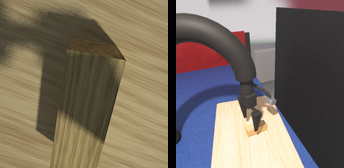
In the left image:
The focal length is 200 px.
Query: how about the block near [84, 111], is it farther than 0.077 m from the camera
1) Yes 2) No
Result: 1
Query: what depth is pixel [121, 68] at
1) 0.075 m 2) 0.109 m 3) 0.052 m 4) 0.159 m
Result: 2
Query: Out of pixel [143, 55] and pixel [29, 122], which one is the farther away?
1) pixel [29, 122] 2) pixel [143, 55]
Result: 1
Query: What distance separates pixel [4, 28] from the camera?
1) 0.145 m 2) 0.093 m
Result: 1
Query: depth from camera for pixel [80, 145]
1) 0.029 m 2) 0.061 m 3) 0.128 m 4) 0.014 m
Result: 3
